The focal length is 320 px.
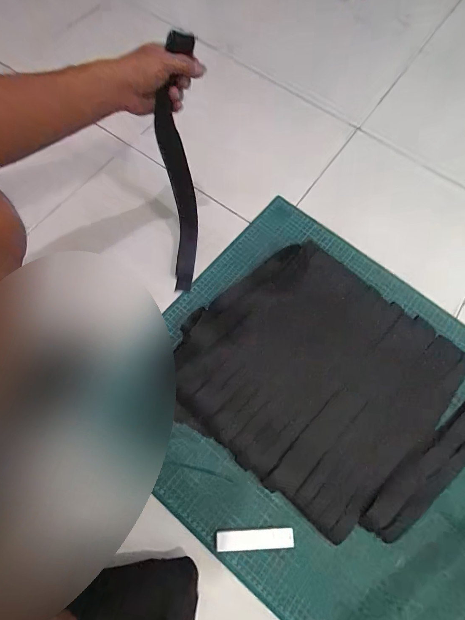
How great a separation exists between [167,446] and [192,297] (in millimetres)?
269

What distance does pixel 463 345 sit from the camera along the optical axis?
0.620 m

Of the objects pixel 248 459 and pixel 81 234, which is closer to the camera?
pixel 248 459

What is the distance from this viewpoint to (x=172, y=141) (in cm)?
49.7

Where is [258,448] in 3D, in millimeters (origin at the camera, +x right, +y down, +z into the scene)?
(44, 236, 541)

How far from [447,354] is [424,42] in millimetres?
1168

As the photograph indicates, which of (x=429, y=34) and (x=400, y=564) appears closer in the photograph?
(x=400, y=564)

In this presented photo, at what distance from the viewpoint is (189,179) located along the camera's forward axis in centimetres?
54.5

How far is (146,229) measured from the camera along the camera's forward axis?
67.8 cm

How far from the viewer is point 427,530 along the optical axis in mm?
512

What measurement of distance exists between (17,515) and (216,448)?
0.963ft

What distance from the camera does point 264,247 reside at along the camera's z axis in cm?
66.8

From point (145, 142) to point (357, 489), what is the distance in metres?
0.800

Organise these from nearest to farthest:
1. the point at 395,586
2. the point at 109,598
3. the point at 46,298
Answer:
the point at 109,598 < the point at 395,586 < the point at 46,298

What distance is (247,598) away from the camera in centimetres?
47.0

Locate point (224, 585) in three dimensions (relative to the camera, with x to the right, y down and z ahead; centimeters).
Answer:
(-1.2, 41.3, 47.3)

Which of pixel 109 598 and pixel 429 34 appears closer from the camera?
pixel 109 598

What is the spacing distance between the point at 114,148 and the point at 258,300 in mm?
490

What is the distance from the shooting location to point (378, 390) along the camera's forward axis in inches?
22.57

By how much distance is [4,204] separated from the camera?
11.57 inches

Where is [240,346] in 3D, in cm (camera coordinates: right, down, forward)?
(1.5, 6.8, 58.7)

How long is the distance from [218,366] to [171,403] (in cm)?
10.5

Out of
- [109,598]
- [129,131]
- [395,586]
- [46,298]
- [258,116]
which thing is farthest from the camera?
[258,116]
